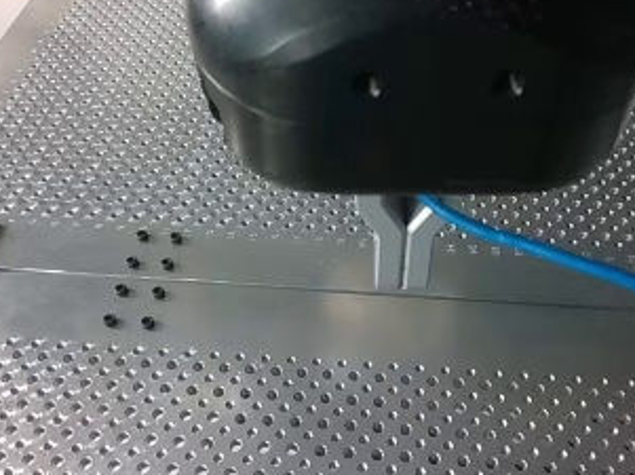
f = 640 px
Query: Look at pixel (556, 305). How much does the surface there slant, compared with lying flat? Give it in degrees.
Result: 0°
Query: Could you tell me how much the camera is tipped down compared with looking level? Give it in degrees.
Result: 49°
